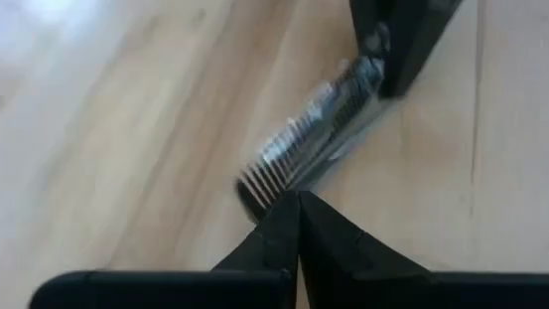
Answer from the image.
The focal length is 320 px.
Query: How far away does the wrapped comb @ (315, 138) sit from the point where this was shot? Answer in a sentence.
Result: The distance from the camera to the wrapped comb @ (315, 138) is 12.2 cm.
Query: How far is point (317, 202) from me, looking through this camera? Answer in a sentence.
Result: Point (317, 202) is at a depth of 9.6 cm.
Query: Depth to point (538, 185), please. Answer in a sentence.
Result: The picture puts point (538, 185) at a depth of 11.1 cm.
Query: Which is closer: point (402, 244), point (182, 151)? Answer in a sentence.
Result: When point (402, 244) and point (182, 151) are compared by distance to the camera, the closer is point (402, 244).
